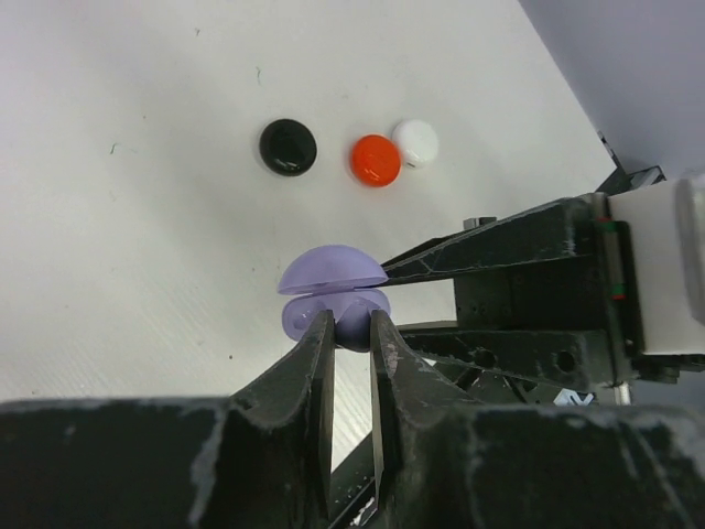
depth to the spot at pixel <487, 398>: 42.2 centimetres
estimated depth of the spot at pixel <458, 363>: 17.9 centimetres
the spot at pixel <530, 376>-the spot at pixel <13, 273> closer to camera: the spot at pixel <530, 376>
